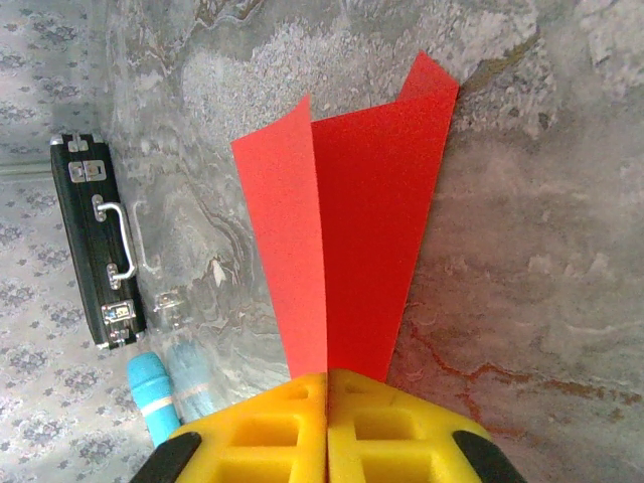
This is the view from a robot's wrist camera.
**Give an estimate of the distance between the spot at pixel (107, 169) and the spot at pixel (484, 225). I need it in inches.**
22.2 inches

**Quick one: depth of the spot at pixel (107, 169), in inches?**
21.2 inches

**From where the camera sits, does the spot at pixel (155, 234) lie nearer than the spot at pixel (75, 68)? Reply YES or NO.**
YES

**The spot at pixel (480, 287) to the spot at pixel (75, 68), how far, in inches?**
27.5 inches

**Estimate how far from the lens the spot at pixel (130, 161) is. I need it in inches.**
17.3 inches

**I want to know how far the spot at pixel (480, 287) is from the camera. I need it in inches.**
3.9 inches

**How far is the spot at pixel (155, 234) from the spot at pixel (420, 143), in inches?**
14.2 inches

